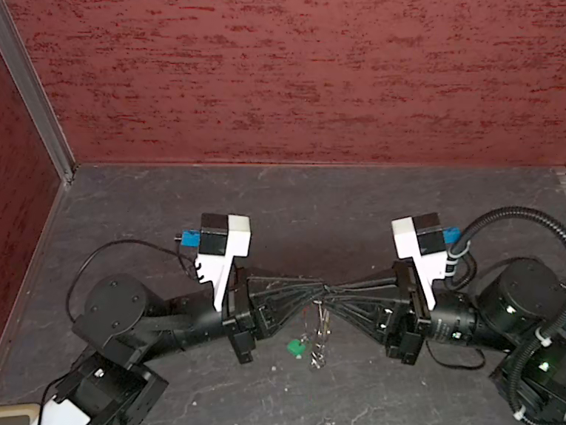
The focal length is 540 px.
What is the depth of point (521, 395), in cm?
52.5
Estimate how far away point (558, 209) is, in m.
1.18
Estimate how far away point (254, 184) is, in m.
1.22
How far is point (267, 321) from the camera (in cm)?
55.8
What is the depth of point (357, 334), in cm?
97.6
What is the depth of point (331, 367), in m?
0.93
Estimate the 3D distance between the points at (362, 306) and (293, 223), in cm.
56.5
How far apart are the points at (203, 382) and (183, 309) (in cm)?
41.7
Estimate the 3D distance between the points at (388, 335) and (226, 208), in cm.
68.5
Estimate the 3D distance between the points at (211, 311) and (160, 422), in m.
0.43
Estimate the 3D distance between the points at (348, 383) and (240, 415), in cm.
19.0
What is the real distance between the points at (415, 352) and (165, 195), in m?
0.80
